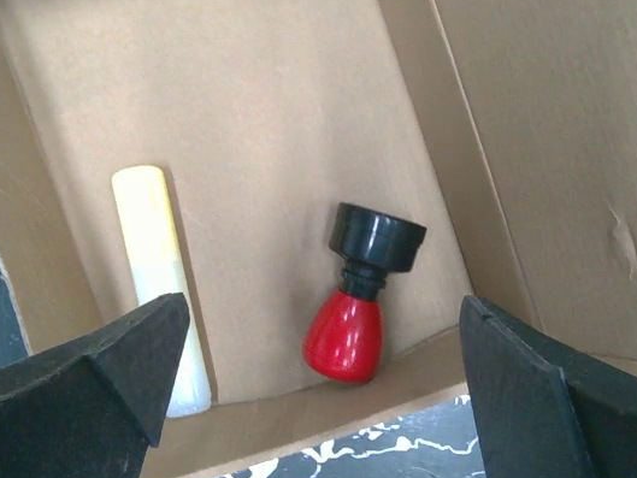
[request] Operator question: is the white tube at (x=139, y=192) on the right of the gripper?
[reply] No
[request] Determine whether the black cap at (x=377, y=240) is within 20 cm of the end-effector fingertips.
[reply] Yes
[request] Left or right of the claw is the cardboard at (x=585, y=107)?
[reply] right
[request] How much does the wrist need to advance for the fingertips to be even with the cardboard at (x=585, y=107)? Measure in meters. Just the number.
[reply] 0.050
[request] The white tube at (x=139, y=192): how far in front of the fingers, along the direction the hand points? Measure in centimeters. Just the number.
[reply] 9.9
